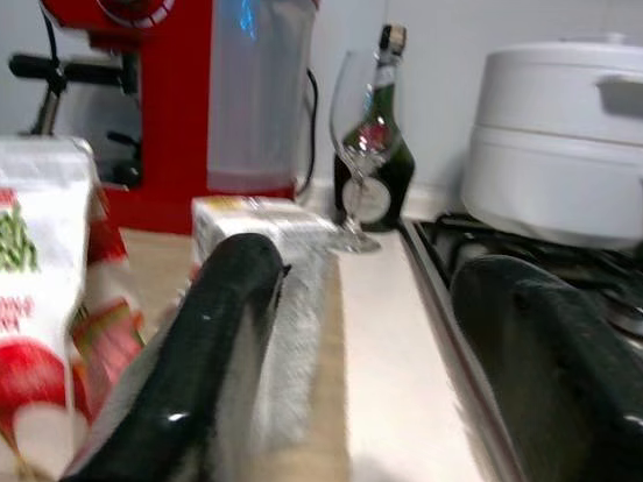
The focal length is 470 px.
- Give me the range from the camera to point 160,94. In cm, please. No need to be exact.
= 42
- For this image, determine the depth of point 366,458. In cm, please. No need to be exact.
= 20
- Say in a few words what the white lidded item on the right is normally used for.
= Cooking food
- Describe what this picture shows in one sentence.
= A gripper's two dark fingers reach over a kitchen counter holding food packages, a red appliance, a glass and a bottle, with a white pot on the stove to the right.
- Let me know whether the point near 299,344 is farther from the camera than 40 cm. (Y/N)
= N
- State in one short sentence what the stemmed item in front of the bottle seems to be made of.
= It seems to be made of clear glass.
